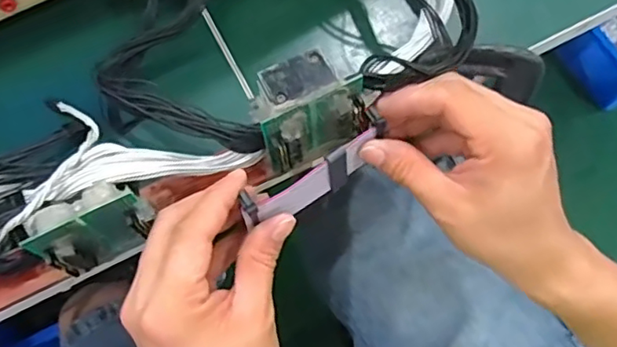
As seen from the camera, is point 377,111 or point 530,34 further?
point 530,34

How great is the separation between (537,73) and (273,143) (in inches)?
7.53

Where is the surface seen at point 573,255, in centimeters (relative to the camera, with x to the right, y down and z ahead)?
(14.8, 4.6, 32.8)

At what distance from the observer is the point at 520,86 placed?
407mm

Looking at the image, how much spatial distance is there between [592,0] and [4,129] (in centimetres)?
48.9

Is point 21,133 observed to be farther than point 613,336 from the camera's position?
Yes

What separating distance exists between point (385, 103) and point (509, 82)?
4.89 inches

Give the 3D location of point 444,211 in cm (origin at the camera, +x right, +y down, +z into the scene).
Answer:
(7.5, 2.1, 32.6)

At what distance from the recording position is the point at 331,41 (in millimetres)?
428

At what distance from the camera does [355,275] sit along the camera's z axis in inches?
20.37

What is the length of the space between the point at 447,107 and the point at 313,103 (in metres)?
0.073

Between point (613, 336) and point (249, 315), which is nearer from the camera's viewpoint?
point (249, 315)

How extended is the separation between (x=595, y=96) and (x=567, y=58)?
0.318 feet

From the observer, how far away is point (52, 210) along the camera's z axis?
1.033 ft

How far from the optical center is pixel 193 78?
46.0 centimetres

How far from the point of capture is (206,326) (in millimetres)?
290

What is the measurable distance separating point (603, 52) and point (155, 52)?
98.1 cm

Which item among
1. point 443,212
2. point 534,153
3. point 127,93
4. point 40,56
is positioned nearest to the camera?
point 534,153

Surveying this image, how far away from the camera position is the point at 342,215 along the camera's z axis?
20.59 inches

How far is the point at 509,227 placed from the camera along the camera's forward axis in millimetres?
309

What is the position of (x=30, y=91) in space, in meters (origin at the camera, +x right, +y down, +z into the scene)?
(-0.220, -0.065, 0.466)

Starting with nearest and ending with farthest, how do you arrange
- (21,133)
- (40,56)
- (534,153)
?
(534,153) → (21,133) → (40,56)

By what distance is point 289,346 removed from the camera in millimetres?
1107
